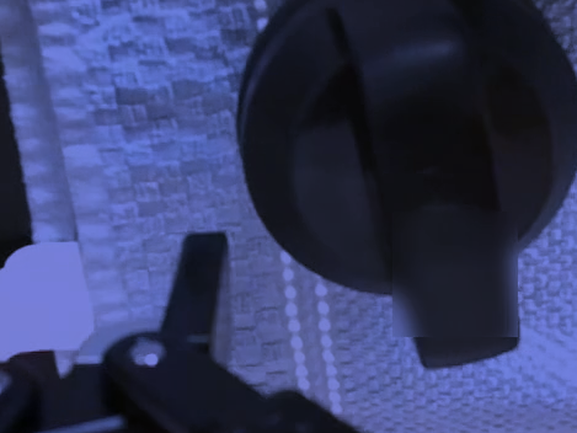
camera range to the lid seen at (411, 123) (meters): 0.169
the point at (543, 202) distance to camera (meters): 0.199
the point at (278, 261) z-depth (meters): 0.249
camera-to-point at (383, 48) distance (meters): 0.170
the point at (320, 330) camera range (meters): 0.259
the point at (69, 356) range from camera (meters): 0.261
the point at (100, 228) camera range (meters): 0.241
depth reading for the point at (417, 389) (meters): 0.268
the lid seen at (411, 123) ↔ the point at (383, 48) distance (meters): 0.015
